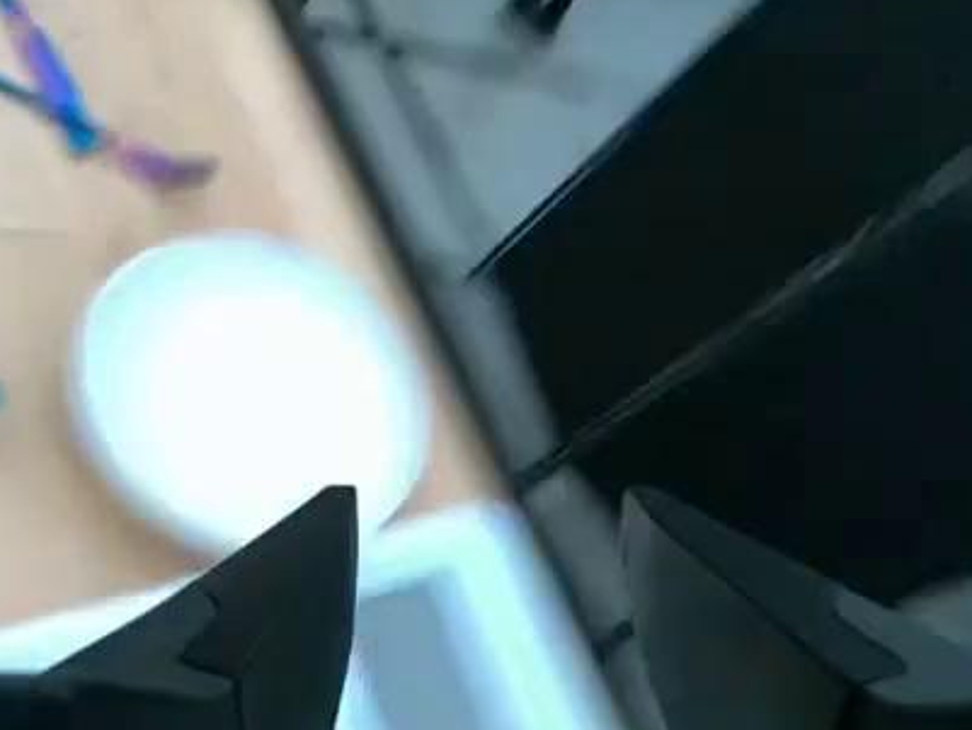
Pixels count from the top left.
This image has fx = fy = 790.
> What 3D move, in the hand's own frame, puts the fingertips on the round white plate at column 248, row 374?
109 millimeters to the left; 97 millimeters down; 321 millimeters forward
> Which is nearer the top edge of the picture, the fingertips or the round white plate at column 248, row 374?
the round white plate at column 248, row 374
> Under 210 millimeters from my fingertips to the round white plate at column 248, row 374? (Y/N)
N
